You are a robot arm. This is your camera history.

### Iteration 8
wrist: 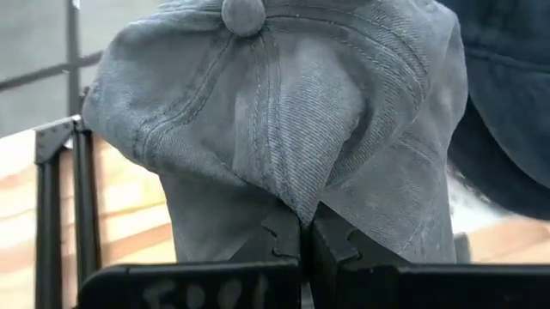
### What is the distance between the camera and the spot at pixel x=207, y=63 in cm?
11.8 centimeters

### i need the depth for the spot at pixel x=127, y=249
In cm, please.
38.5 centimeters

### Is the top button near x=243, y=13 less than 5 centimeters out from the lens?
no


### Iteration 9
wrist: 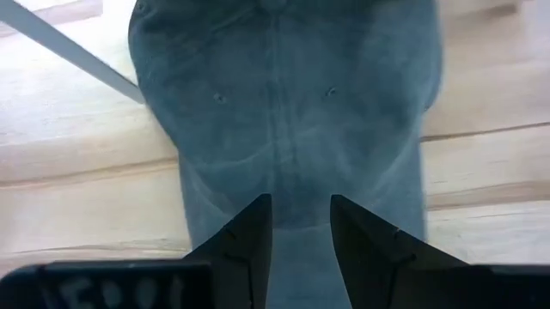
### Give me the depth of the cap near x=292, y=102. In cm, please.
17.1 centimeters

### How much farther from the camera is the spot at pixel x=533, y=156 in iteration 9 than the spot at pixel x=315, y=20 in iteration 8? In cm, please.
8.1 centimeters

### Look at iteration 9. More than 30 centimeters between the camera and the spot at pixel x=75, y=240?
no

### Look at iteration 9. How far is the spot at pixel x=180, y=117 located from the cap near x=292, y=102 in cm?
7.3 centimeters

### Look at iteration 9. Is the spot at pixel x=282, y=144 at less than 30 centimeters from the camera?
yes

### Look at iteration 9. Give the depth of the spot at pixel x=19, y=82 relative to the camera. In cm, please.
26.6 centimeters

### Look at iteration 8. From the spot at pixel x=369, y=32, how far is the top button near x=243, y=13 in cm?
4.9 centimeters

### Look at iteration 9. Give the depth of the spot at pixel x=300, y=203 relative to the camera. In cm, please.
17.4 centimeters

